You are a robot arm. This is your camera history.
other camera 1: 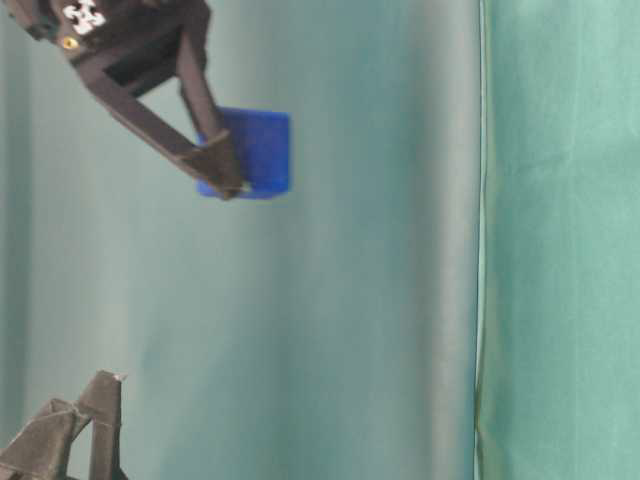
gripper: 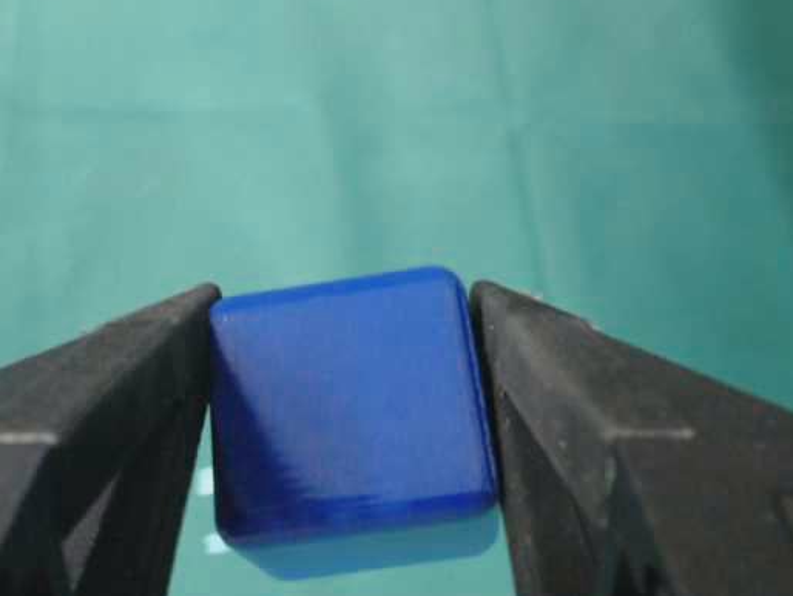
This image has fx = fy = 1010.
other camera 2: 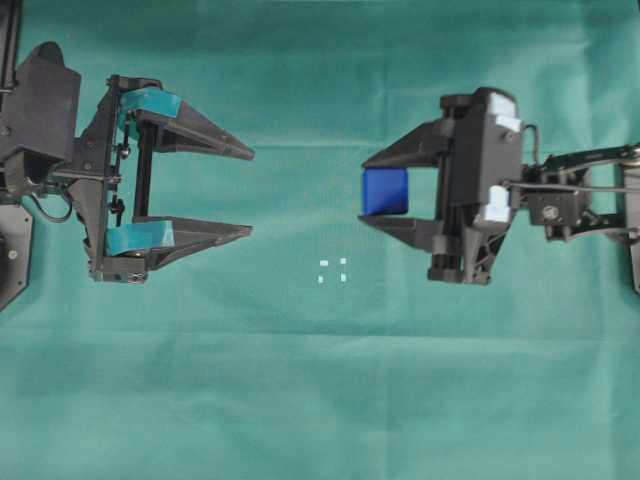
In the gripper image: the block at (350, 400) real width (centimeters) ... 3.8
